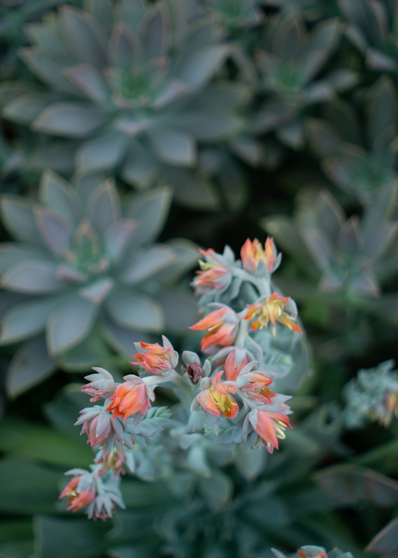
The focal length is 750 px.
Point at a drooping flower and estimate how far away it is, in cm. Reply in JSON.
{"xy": [93, 492], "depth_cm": 24.6}
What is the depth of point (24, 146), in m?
0.452
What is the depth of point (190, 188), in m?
0.428
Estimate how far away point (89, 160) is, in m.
0.401
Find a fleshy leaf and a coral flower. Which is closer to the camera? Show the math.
Fleshy leaf: at (29, 366), depth ~ 37.8 cm
Coral flower: at (271, 313), depth ~ 24.0 cm
Depths: 24.0 < 37.8
Closer: coral flower
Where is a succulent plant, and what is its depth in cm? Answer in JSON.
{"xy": [290, 82], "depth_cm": 44.6}
